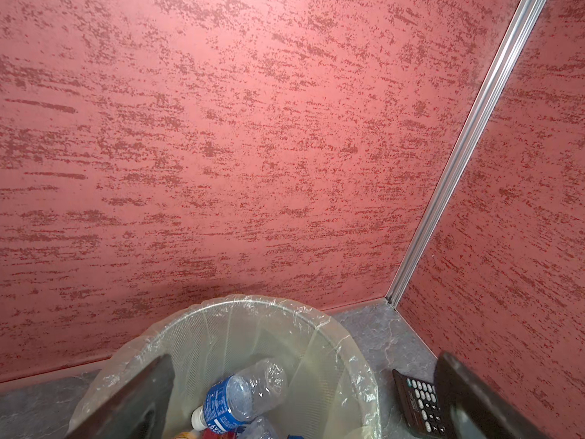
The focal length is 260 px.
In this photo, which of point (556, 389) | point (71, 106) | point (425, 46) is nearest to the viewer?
point (71, 106)

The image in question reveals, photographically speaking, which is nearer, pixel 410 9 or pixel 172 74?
pixel 172 74

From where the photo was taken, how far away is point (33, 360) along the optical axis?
0.518 m

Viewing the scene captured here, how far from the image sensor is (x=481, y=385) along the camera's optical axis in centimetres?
7.4

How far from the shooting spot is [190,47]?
36.1 centimetres

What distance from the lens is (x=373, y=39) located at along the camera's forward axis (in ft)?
1.482

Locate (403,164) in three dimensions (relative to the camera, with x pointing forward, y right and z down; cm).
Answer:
(64.0, 27.4, -12.6)

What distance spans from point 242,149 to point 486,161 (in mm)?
608

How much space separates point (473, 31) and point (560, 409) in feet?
2.502

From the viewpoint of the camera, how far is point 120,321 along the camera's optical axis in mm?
545

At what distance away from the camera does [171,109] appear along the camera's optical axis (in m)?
0.390

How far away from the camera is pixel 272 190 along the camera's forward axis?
1.718 feet

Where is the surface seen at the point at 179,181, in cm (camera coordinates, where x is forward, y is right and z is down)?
(44.6, -18.6, -5.9)

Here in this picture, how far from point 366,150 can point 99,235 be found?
52.0 centimetres

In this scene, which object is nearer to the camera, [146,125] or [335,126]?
[146,125]

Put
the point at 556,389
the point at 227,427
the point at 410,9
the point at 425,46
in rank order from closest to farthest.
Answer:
the point at 227,427, the point at 410,9, the point at 425,46, the point at 556,389

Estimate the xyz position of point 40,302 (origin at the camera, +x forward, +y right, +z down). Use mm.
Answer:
(464, -424, 130)

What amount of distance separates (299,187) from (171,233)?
25.5cm

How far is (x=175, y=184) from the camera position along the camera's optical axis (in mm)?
447

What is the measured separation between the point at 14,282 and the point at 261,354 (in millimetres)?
403

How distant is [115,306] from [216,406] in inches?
11.14

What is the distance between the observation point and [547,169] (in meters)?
0.541

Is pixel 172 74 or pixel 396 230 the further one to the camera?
pixel 396 230
